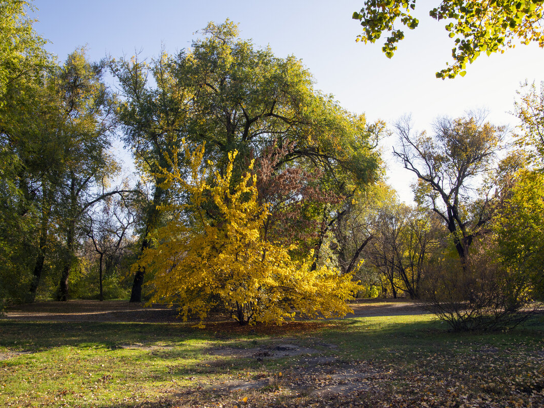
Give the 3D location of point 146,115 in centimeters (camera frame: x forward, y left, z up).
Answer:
(1749, 615, 431)

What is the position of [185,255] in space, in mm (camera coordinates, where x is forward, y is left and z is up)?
(12304, 2955, -1771)

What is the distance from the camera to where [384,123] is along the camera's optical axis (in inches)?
1082

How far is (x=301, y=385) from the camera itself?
5.99 meters

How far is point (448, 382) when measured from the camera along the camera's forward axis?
571cm

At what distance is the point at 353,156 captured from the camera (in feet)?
54.3

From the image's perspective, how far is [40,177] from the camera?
14984 mm

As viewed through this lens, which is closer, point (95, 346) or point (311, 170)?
point (95, 346)

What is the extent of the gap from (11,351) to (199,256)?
540cm

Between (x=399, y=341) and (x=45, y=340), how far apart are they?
984cm

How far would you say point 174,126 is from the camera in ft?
58.6

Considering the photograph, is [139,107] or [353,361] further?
[139,107]

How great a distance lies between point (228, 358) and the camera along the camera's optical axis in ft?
26.8

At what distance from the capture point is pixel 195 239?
1164 cm

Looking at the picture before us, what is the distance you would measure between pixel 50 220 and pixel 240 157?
31.0ft

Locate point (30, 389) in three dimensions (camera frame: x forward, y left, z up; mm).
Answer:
(5550, 3756, -2879)

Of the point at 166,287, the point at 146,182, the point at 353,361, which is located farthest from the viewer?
the point at 146,182

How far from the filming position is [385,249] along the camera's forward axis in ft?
90.8

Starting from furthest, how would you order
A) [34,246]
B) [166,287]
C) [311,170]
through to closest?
1. [311,170]
2. [34,246]
3. [166,287]

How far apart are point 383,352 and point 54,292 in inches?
1097

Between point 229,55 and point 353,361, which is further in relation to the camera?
point 229,55

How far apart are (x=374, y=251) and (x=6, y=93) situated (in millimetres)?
24876

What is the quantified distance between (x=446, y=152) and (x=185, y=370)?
80.3ft
